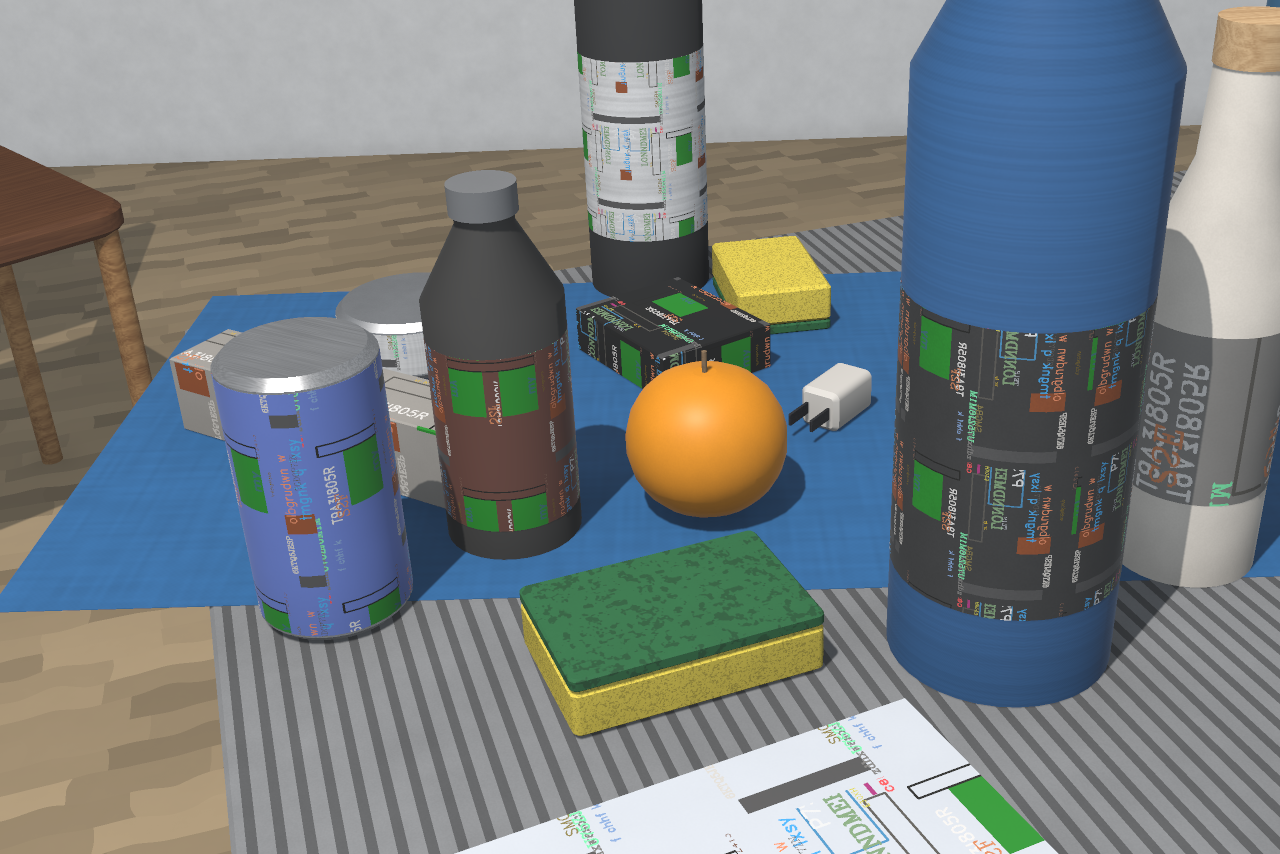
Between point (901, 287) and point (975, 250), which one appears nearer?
point (975, 250)

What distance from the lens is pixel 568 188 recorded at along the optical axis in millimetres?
2986

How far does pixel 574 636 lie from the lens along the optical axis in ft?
1.812

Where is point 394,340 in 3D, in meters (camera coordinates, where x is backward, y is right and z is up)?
(-0.806, -0.137, 0.048)

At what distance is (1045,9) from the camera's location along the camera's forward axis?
43.8cm

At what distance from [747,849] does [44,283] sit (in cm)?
248.2

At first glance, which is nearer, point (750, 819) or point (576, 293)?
point (750, 819)

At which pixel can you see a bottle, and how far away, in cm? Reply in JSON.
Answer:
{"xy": [500, 378], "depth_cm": 61.0}

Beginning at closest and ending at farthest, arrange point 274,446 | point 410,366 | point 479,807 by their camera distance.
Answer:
1. point 479,807
2. point 274,446
3. point 410,366

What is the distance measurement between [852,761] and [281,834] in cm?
20.1

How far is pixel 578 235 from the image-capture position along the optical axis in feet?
8.988

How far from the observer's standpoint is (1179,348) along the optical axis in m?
0.566

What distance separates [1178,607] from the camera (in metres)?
0.598

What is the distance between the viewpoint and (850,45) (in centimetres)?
311.0

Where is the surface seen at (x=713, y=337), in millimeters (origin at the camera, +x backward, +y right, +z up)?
(-789, 40, 49)

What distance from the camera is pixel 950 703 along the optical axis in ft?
1.806

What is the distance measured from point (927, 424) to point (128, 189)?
2.915 meters

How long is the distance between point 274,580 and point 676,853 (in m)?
0.214
